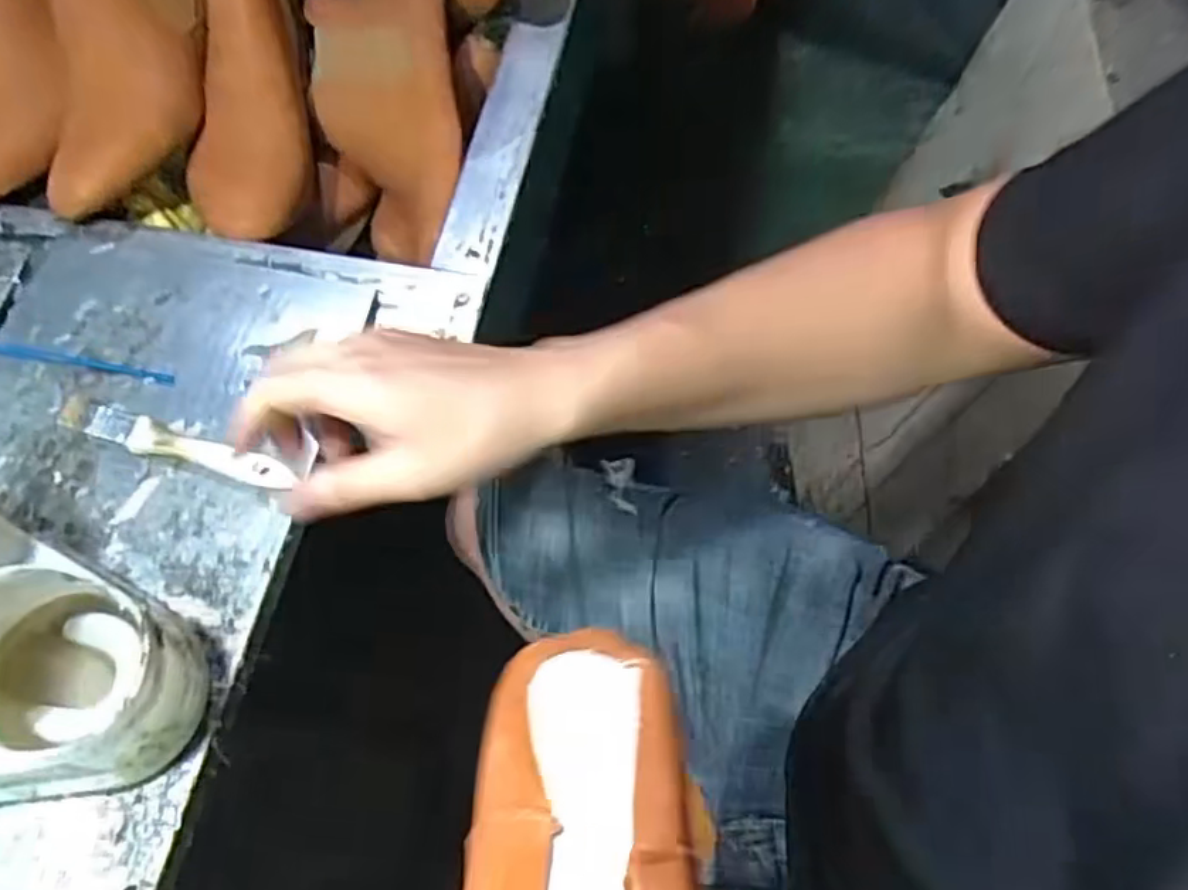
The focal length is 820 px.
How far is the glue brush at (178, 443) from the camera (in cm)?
49.8
